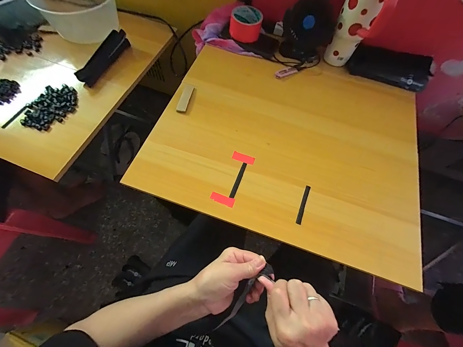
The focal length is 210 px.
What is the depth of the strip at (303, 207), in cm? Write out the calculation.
Edge pixels: (308, 185), (297, 224)
True size ≈ 8.2 cm
Size in pixels = √((308 − 297)² + (224 − 185)²) = 41 px
Distance from the camera = focal length × true size / size in pixels = 210 × 8.2 / 41 = 42.0 cm
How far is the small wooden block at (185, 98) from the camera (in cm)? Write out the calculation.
Edge pixels: (190, 84), (179, 112)
True size ≈ 7.3 cm
Size in pixels = √((190 − 179)² + (112 − 84)²) = 30 px
Distance from the camera = focal length × true size / size in pixels = 210 × 7.3 / 30 = 51.1 cm
